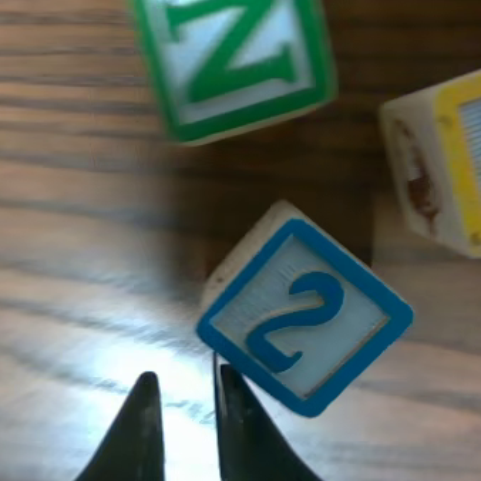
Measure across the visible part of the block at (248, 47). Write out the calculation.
Physical span ≈ 3.0 cm
Edge pixels: (148, 68), (325, 31)
Apparent span = √((325 − 148)² + (68 − 31)²) = 181 px
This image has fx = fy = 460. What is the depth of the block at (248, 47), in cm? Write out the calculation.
Depth = focal length × physical span ÷ apparent span = 460 × 3.0 ÷ 181 = 7.6 cm
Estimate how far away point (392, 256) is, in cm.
11.0
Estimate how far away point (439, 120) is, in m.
0.075
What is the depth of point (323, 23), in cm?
10.3
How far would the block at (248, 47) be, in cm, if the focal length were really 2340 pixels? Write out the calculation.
Depth = focal length × physical span ÷ apparent span = 2340 × 3.0 ÷ 181 = 38.8 cm
